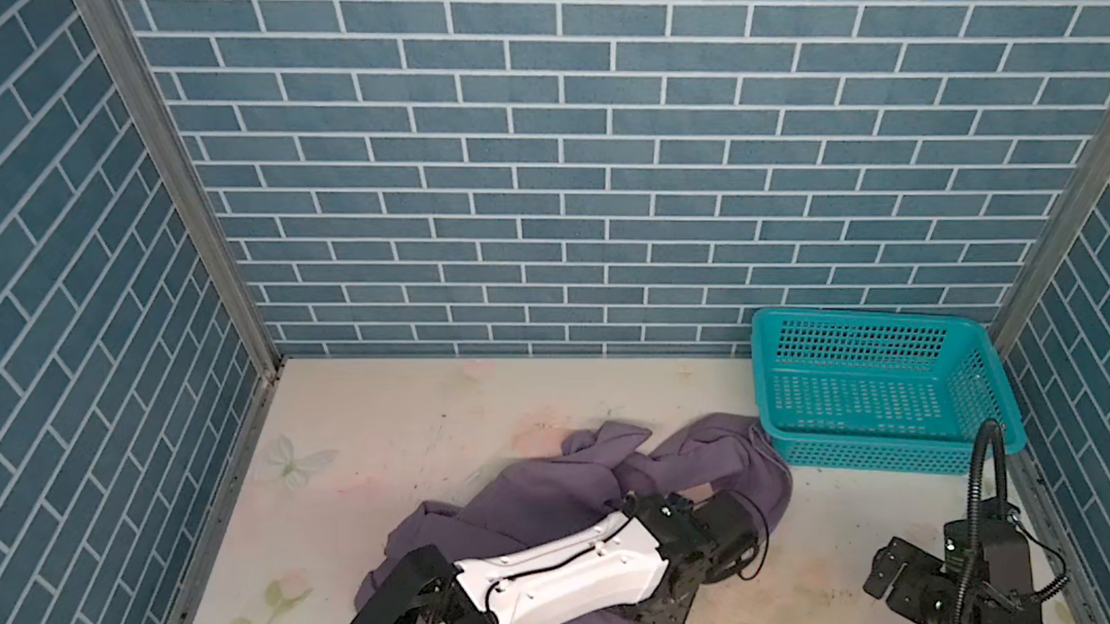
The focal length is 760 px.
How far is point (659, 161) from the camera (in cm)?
99.6
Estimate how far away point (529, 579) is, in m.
0.541
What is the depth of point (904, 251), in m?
1.112
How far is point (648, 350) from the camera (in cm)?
125.1
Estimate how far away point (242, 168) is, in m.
1.006
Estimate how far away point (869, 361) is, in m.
1.196
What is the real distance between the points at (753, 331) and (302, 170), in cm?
67.0
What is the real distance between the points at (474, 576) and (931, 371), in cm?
93.4
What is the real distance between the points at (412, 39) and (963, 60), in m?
0.651
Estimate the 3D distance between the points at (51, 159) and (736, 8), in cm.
74.9
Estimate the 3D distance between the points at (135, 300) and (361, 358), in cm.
38.0
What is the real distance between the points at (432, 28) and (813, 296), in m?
0.660
